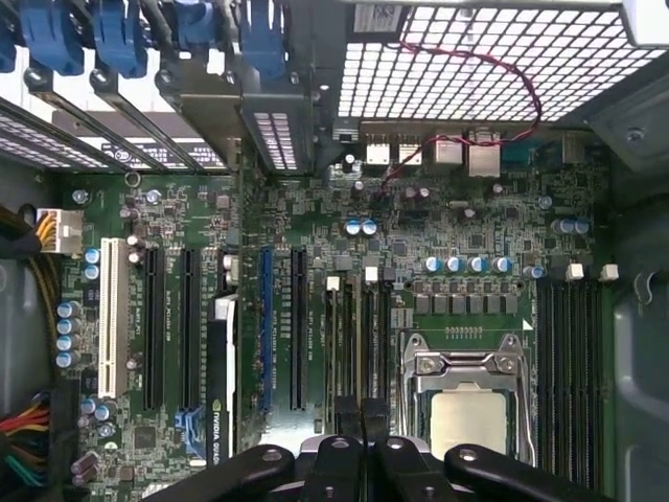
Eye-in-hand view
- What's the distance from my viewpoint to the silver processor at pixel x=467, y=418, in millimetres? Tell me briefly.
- Roughly 232 mm.
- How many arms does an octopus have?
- Eight arms
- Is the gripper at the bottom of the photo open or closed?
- The gripper appears to be closed.
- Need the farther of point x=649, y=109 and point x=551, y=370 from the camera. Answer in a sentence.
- Point x=551, y=370 lies farther out.
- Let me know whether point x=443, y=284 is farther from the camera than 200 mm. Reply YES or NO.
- YES.
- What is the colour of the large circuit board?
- Green
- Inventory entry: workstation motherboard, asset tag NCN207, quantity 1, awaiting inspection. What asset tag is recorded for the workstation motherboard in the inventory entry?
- The recorded asset tag is NCN207.
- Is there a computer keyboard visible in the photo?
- No, there is no computer keyboard visible in the photo.
